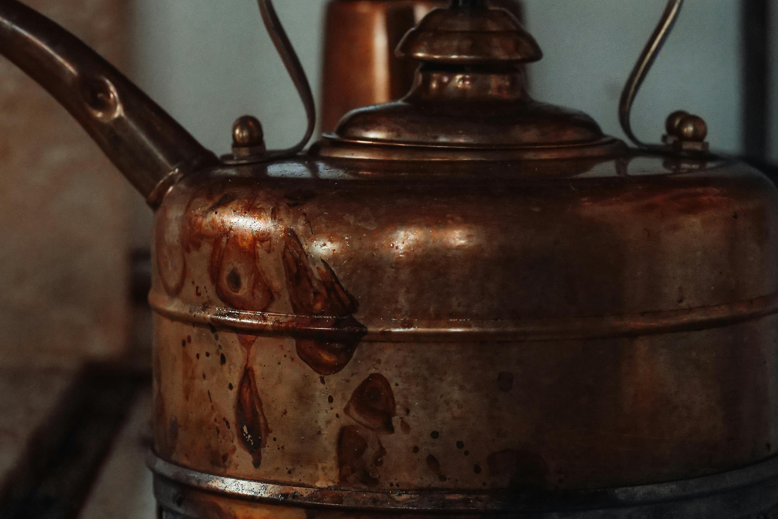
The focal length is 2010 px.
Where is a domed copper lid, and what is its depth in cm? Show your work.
Location: (468, 88)
Opposite edges: (322, 142), (619, 142)
Apparent size = 619 − 322 = 297 px
Actual size ≈ 9.8 cm
Distance = focal length × actual size / apparent size = 2010 × 9.8 / 297 = 66.3 cm
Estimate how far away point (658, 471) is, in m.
0.612
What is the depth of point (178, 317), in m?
0.639
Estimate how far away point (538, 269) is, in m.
0.597
